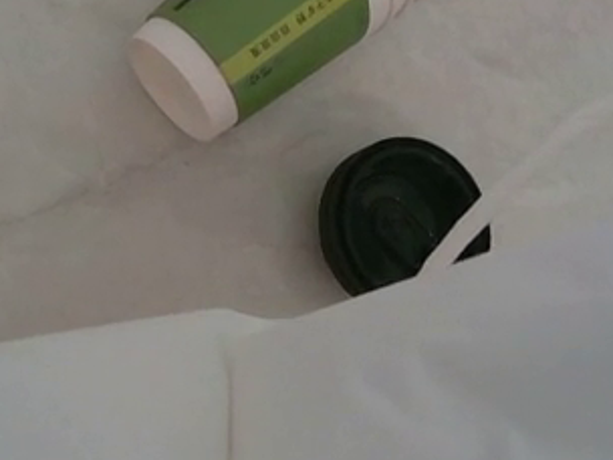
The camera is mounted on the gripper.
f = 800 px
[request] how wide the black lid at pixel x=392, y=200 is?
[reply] 8.5cm.
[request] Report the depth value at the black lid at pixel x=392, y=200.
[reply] 41.0cm.
